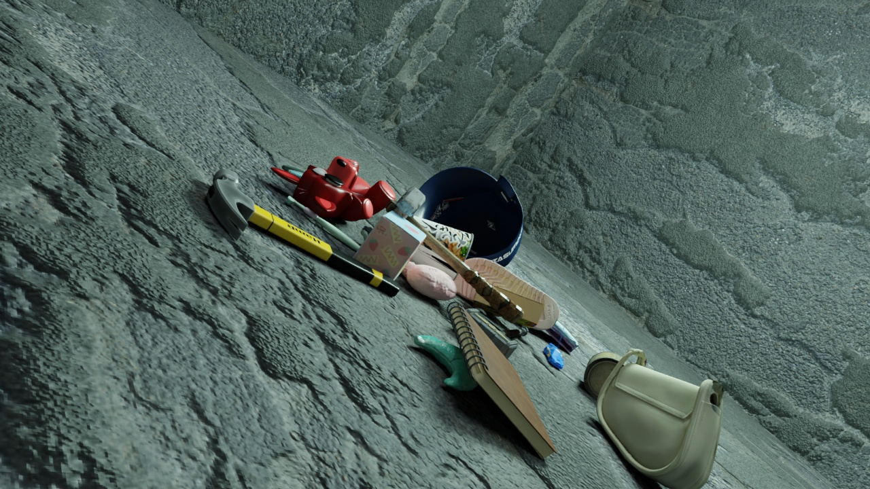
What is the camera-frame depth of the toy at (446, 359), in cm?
84.1
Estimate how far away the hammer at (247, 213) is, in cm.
91.7
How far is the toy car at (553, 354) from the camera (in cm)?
128.2
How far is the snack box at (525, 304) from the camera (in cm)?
121.1
